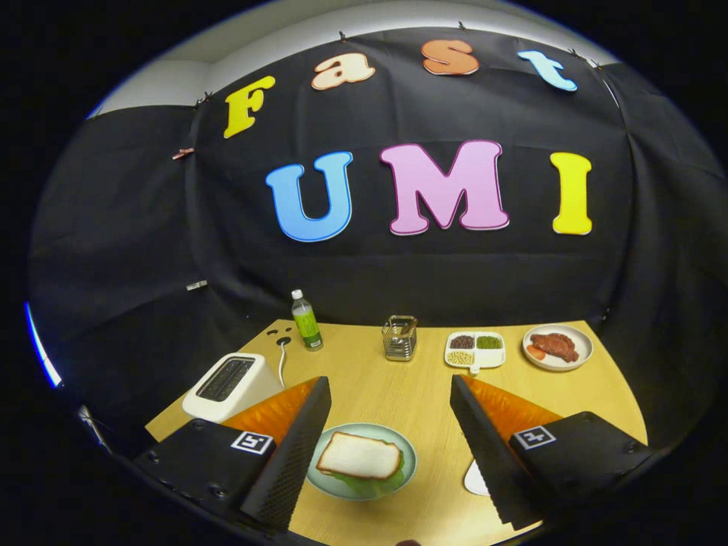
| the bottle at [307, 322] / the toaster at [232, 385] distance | 36.5 centimeters |
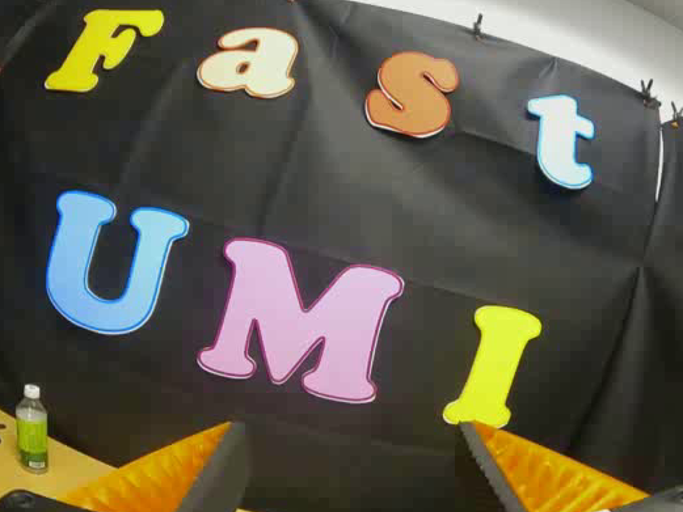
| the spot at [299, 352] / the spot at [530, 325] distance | 47.4 centimeters |
